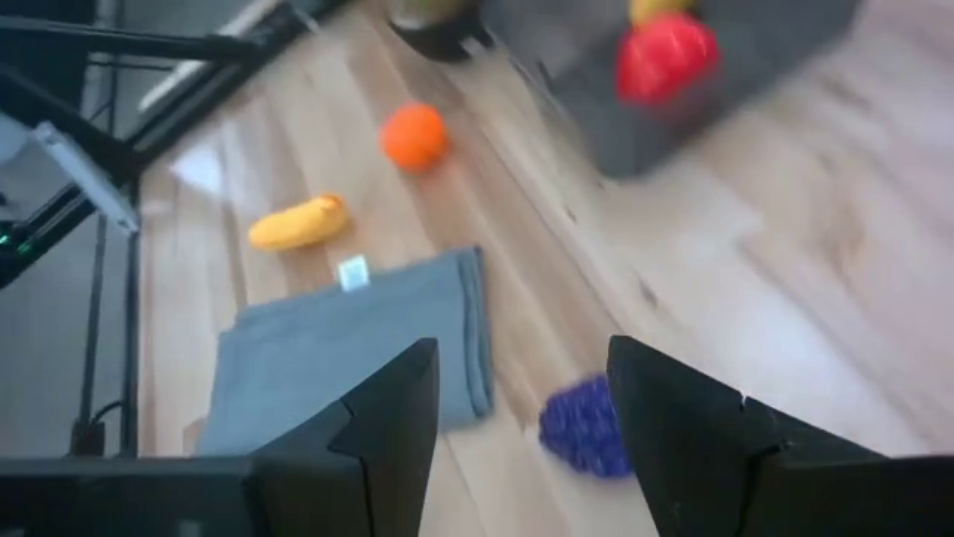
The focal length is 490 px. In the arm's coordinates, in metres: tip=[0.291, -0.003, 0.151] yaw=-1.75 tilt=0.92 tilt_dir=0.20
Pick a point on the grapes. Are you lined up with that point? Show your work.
Grapes: pixel (589, 425)
Going straight down, the gripper lands at: (642, 446)
Offset right in the picture ≈ -0.016 m
Offset up in the picture ≈ 0.004 m
Picture right, in the arm's axes = (cos(yaw), sin(yaw)) = (cos(-1.75), sin(-1.75)) = (-0.178, -0.984)
Picture up, in the arm's axes = (-sin(yaw), cos(yaw)) = (0.984, -0.178)
Move = offset right × picture right + offset up × picture up = -0.016 × (-0.178, -0.984) + 0.004 × (0.984, -0.178) = (0.007, 0.015) m
Goal = tip + move = (0.291, -0.003) + (0.007, 0.015) = (0.298, 0.012) m
Distance to move = √(0.007² + 0.015²) = 0.017 m
Lined up (within 0.02 m)? 0.017 < 0.02, so yes
